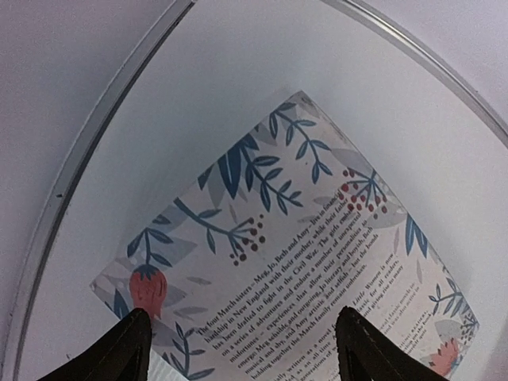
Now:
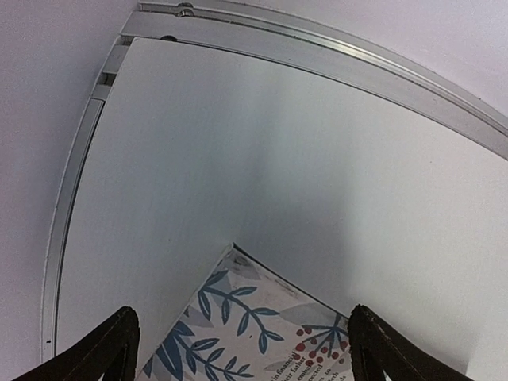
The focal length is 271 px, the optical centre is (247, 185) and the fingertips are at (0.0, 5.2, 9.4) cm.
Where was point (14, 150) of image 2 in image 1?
out of view
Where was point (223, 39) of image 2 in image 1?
out of view
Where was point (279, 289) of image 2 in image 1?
[333, 131]
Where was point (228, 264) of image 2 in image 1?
[297, 100]
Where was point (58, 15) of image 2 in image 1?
out of view
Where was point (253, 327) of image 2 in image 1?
[309, 155]
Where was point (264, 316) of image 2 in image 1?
[319, 148]
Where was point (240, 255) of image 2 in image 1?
[307, 97]
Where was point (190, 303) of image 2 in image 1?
[262, 121]
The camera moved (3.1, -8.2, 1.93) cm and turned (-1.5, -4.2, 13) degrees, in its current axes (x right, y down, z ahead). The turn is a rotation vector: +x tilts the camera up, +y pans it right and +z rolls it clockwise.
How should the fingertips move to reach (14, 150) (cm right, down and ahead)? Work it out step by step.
Same point in image 1: out of view, so can't triangulate
Depth ≈ 8.9 cm
Right of the camera ≈ -10.4 cm
Down from the camera ≈ -1.6 cm
Offset = (right, down, depth) - fingertips = (-10.4, -1.6, 8.9) - (0.0, 5.2, 9.4) = (-10.4, -6.8, -0.5) cm
Between the fingers? no
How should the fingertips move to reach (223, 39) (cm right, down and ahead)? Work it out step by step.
Same point in image 1: out of view, so can't triangulate
Depth ≈ 13.4 cm
Right of the camera ≈ -1.3 cm
Down from the camera ≈ -8.1 cm
Offset = (right, down, depth) - fingertips = (-1.3, -8.1, 13.4) - (0.0, 5.2, 9.4) = (-1.3, -13.3, 4.0) cm
Between the fingers? no
